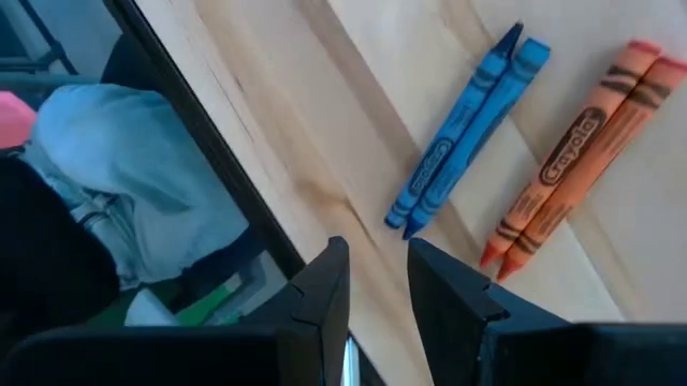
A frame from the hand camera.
Prompt: Horizontal direction for moving the blue crayon @ (490, 70) to the orange-red crayon @ (636, 59)? (left/right)
A. right
B. left
Response: A.

Prompt: up or down in the image to move the gripper away from the blue crayon @ (490, 70)?
A. up
B. down
Response: B.

